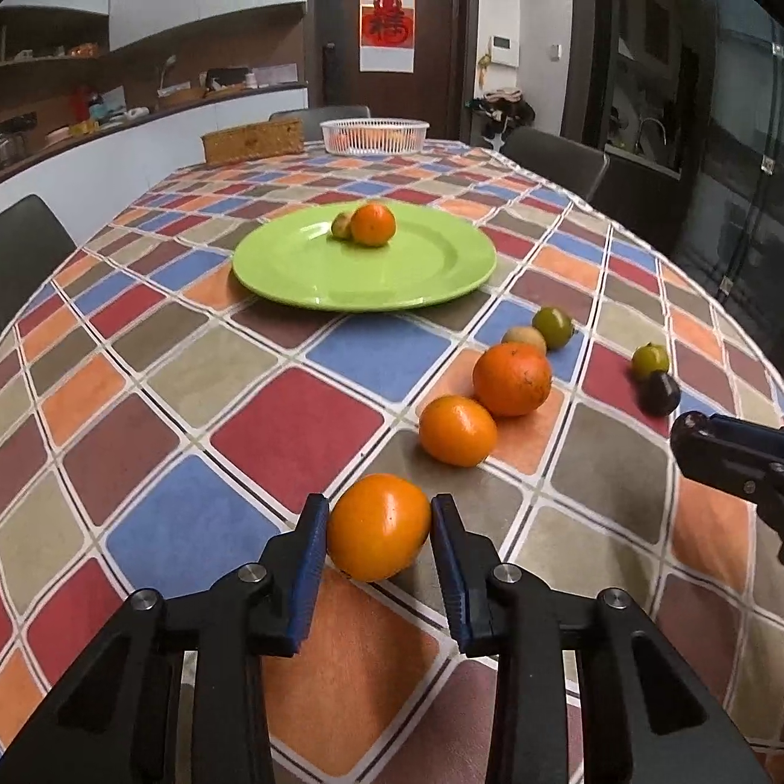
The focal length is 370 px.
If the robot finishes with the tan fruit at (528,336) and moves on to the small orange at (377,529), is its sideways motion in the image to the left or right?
left
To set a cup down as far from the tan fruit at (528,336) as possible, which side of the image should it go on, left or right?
left
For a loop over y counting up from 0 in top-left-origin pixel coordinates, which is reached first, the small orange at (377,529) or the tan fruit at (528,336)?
the tan fruit
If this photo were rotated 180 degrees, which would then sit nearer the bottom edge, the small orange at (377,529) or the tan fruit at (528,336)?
the tan fruit
